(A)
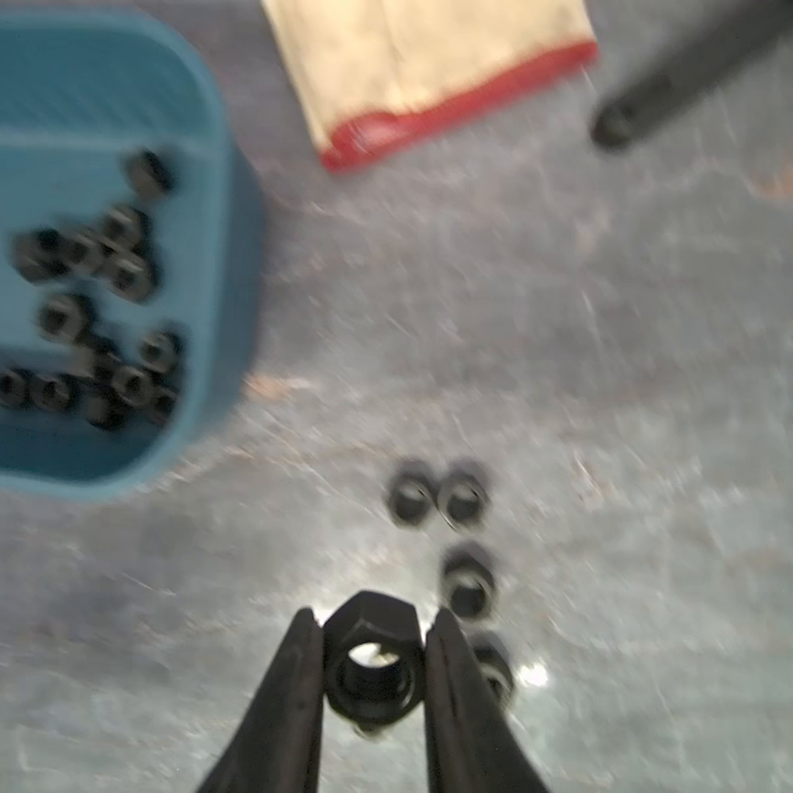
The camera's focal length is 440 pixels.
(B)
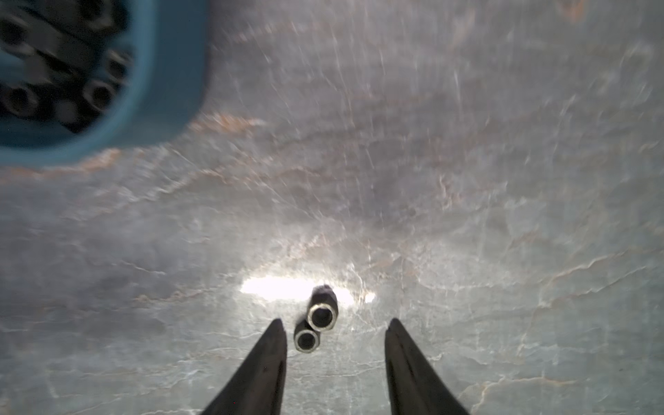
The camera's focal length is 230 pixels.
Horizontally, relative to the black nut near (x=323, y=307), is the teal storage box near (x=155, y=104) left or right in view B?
left
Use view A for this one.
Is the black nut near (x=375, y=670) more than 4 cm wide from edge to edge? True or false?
false
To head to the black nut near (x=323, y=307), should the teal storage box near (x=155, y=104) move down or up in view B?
down
